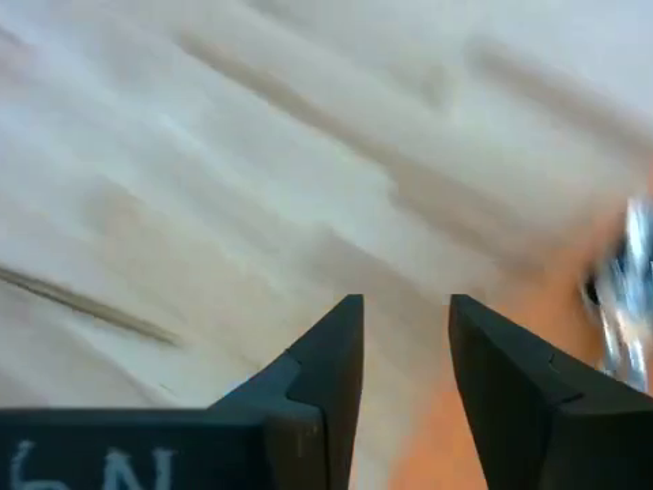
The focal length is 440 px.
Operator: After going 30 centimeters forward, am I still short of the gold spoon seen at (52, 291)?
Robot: No.
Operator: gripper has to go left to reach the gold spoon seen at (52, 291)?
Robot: Yes.
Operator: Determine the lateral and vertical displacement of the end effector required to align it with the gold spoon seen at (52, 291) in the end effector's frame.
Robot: Left: 20.3 centimeters, then down: 6.5 centimeters.
